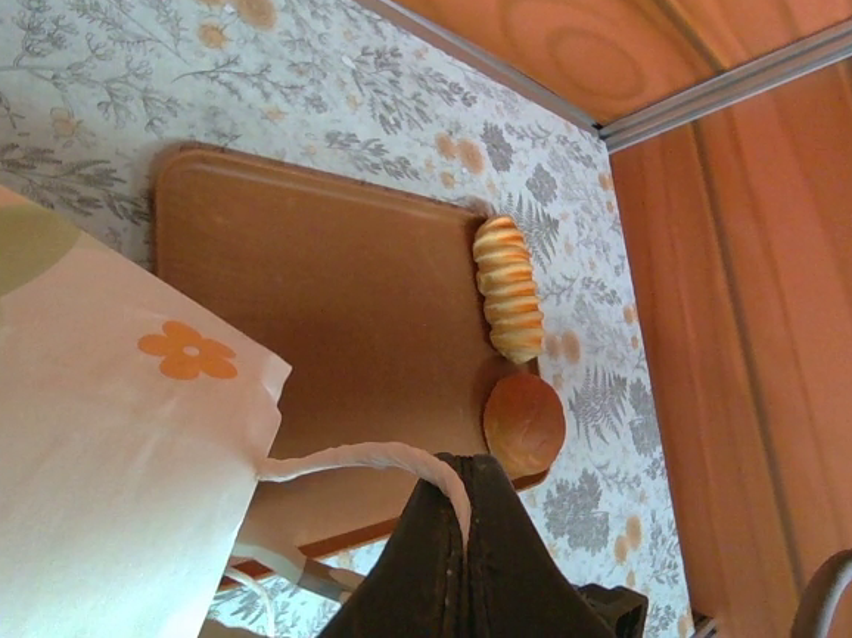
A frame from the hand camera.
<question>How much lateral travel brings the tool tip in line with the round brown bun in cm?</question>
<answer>Right by 6.0 centimeters</answer>
